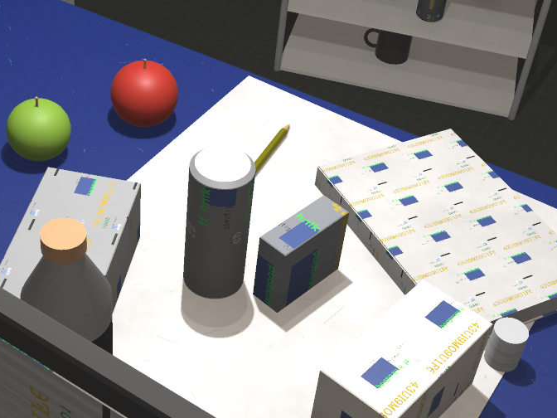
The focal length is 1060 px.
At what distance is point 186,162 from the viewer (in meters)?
1.047

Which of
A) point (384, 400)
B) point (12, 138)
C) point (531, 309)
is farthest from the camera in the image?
point (12, 138)

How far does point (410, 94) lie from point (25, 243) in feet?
6.521

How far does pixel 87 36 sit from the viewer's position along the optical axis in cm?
119.7

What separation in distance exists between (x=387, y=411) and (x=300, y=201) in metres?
0.314

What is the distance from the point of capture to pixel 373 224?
0.972 metres

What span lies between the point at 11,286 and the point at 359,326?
29.4cm

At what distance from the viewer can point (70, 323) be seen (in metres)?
0.701

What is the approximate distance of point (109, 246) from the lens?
33.75 inches

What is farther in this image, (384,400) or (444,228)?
(444,228)

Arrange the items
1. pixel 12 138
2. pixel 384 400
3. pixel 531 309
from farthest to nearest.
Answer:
pixel 12 138
pixel 531 309
pixel 384 400

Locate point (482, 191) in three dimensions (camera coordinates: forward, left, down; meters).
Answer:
(1.023, -0.195, -0.017)

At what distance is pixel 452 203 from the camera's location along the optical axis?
39.55 inches

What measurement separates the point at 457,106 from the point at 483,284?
184.9 centimetres

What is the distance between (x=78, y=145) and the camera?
1053 mm

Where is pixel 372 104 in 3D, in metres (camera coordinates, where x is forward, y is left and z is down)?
(2.701, -0.238, -0.266)

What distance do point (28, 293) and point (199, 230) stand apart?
0.191 meters

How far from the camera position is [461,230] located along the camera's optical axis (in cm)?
97.8

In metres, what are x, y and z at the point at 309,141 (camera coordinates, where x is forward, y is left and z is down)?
(1.092, -0.032, -0.069)

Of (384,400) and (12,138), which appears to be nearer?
(384,400)

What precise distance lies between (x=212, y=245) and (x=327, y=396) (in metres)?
0.164

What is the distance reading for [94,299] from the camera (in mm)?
708
